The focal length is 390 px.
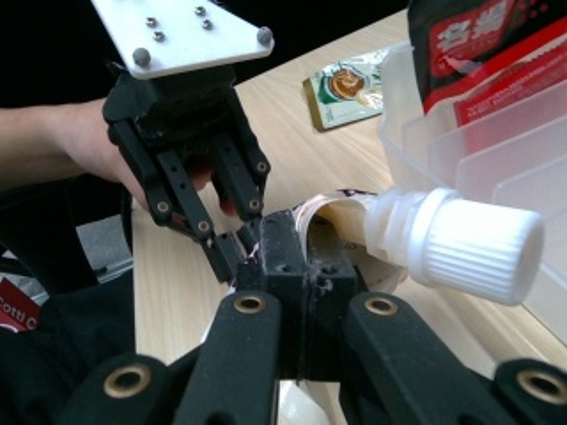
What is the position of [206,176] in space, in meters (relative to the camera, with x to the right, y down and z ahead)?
(-0.049, -0.023, 0.239)

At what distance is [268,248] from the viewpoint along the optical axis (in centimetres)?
8.8

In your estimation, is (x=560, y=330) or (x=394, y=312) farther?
(x=560, y=330)

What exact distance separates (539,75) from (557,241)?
0.10 metres

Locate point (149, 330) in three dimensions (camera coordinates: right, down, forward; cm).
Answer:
(-9.3, 8.2, 26.0)

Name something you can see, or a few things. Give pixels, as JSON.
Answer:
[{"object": "white cap", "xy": [468, 243]}]

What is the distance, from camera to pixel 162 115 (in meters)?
0.20

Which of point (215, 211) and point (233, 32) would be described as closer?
point (233, 32)

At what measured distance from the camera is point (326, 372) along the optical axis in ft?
0.26

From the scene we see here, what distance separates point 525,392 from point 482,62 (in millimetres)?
199

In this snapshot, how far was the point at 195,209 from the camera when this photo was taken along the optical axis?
195 mm

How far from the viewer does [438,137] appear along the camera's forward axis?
8.87 inches

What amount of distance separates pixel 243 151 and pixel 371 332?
0.551 ft

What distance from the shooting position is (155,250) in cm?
32.3

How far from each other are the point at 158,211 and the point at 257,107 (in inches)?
12.50

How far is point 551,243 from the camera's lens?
18.0 cm

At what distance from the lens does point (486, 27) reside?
0.19 metres

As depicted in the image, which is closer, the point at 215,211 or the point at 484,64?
the point at 484,64
